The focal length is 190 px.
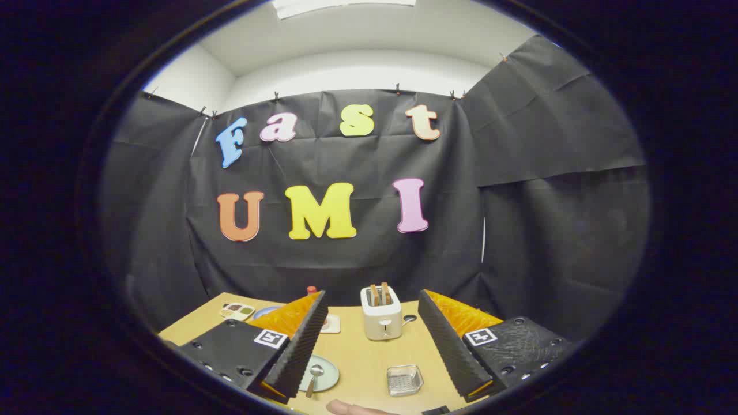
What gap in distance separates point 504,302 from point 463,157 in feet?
3.107

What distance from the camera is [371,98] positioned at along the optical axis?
0.955 metres

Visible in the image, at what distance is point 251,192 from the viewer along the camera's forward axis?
0.853 metres

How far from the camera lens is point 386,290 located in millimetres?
568

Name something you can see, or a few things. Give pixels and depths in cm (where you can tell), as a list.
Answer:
- wire cutlery holder [405,380]
- wooden table [357,351]
- red-capped bottle [312,290]
- pale green plate [327,376]
- white toaster [381,320]: 47.1 cm

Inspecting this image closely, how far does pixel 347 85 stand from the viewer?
0.935 metres

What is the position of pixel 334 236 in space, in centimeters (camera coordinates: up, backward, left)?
(-14.8, -91.2, 19.9)

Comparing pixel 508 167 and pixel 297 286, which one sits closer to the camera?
pixel 508 167

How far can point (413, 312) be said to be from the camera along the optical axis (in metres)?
0.677

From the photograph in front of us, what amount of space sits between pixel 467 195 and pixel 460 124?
503mm

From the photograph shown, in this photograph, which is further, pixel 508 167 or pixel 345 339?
pixel 508 167

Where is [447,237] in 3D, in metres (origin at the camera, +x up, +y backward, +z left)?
(-0.161, -0.932, -0.387)

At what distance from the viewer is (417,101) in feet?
3.140

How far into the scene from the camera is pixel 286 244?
2.872 feet

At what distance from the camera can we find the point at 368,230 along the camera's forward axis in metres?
0.925

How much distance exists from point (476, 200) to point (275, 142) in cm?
119.0

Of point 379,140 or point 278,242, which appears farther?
point 379,140

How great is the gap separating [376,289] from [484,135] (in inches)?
39.78
